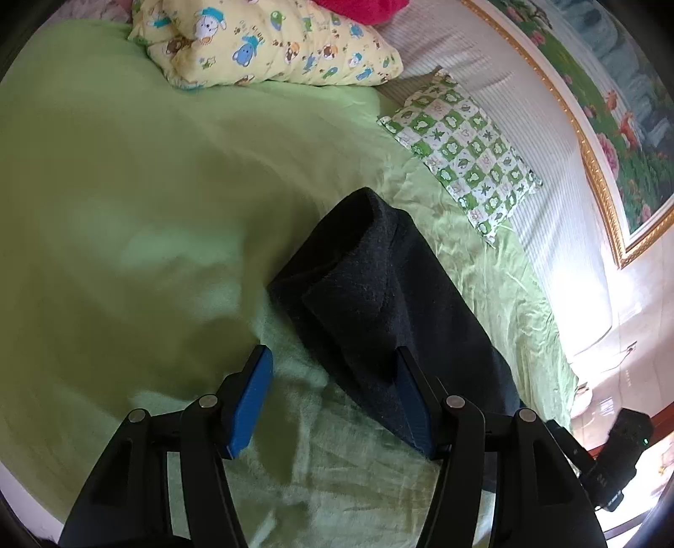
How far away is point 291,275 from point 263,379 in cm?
5.6

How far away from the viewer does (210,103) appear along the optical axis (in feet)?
0.560

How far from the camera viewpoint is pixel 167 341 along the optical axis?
90mm

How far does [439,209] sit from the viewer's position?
378mm

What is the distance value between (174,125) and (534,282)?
0.812 metres

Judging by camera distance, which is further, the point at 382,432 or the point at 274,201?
the point at 274,201

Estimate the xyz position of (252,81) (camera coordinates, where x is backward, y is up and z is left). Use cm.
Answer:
(-20.9, 21.8, 8.6)

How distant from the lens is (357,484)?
10.8cm

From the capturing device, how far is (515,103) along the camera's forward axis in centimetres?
35.0

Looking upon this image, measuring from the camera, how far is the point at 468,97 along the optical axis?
0.375 meters

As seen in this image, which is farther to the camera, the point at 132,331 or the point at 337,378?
the point at 337,378

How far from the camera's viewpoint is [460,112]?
1.252 feet

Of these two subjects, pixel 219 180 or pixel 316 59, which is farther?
pixel 316 59

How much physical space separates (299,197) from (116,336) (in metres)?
0.151

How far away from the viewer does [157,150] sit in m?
0.113

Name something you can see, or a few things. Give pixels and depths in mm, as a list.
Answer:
- dark pants (379, 304): 119 mm
- bed (127, 190): 94 mm

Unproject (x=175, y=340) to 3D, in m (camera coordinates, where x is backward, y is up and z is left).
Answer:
(-0.092, -0.024, 0.065)

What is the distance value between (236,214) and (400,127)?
1.339 feet
